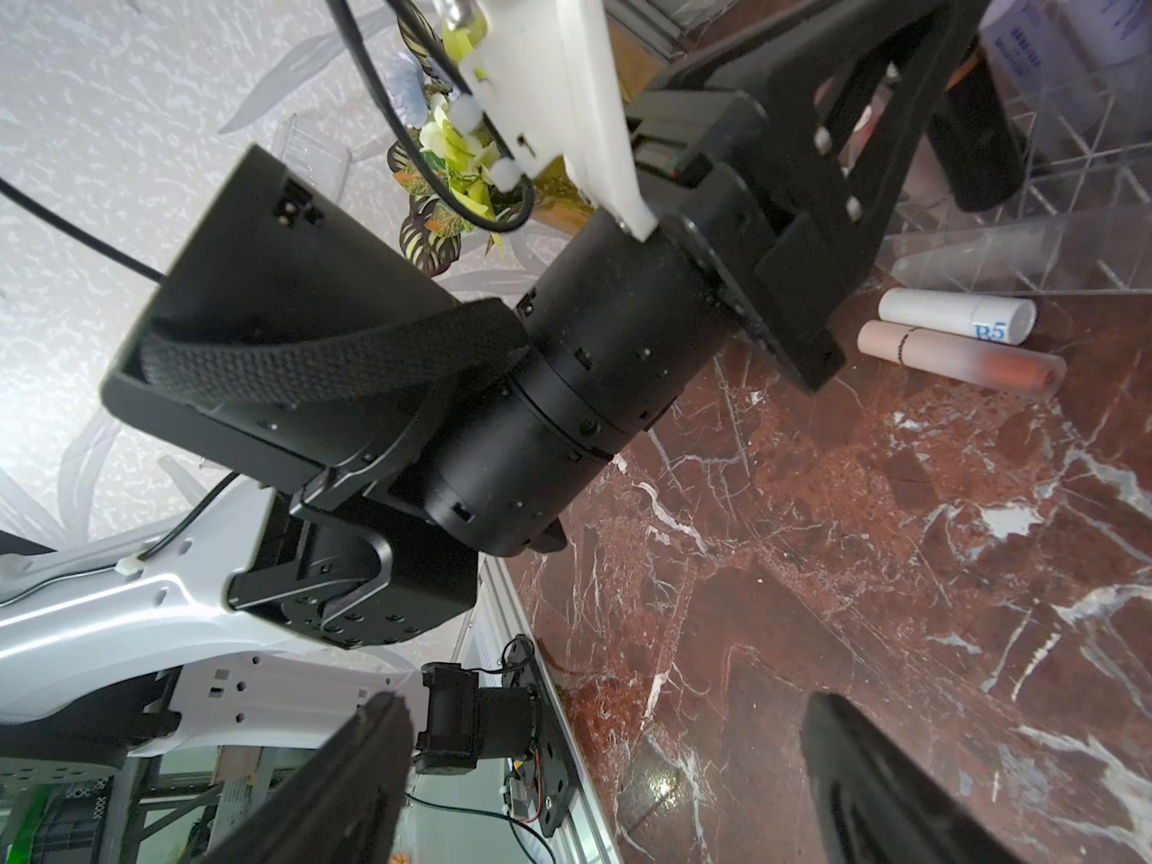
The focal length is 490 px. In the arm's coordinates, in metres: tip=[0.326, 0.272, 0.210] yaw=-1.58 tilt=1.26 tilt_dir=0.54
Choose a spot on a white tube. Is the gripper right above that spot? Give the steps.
White tube: pixel (996, 319)
Going straight down, the gripper lands at: (1049, 714)
Error right in the picture ≈ 0.039 m (measured parallel to the ground, though from here the point appears left of the landing spot)
Error up in the picture ≈ 0.147 m
Picture right, in the arm's axes = (cos(yaw), sin(yaw)) = (cos(-1.58), sin(-1.58)) = (-0.009, -1.000)
Picture up, in the arm's axes = (-sin(yaw), cos(yaw)) = (1.000, -0.009)
Move = error right × picture right + error up × picture up = 0.039 × (-0.009, -1.000) + 0.147 × (1.000, -0.009) = (0.147, -0.040) m
Target = tip + move = (0.326, 0.272) + (0.147, -0.040) = (0.473, 0.232) m
Distance to move = √(0.147² + (-0.040)²) = 0.152 m
Lined up (within 0.02 m)? 0.152 ≥ 0.02, so no
